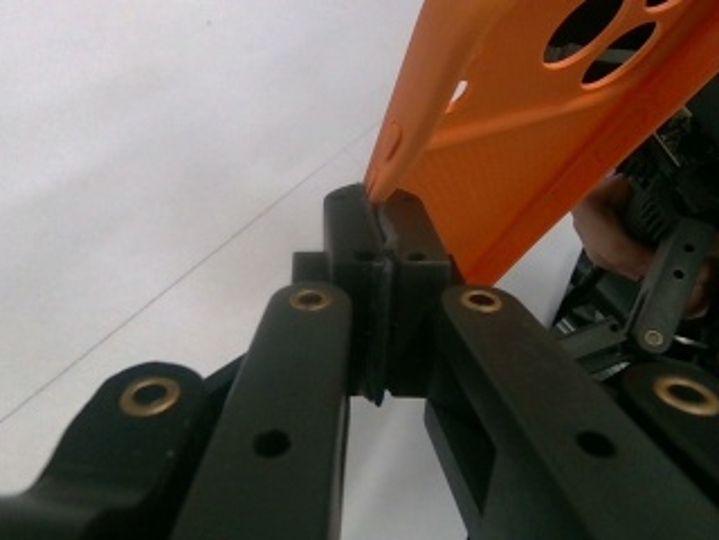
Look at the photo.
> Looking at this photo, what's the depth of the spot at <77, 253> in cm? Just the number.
22
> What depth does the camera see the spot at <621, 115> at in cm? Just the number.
14
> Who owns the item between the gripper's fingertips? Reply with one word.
Unknown
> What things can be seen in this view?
There is an orange phone case, a black gripper, a white surface, part of a person's hand or arm, and some dark equipment on the right.
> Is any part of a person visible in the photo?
Yes, part of a person's hand or arm shows at the right side.
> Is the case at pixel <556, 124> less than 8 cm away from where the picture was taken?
no
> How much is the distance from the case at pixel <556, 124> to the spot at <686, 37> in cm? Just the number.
3
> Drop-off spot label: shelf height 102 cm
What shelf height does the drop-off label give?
102 cm
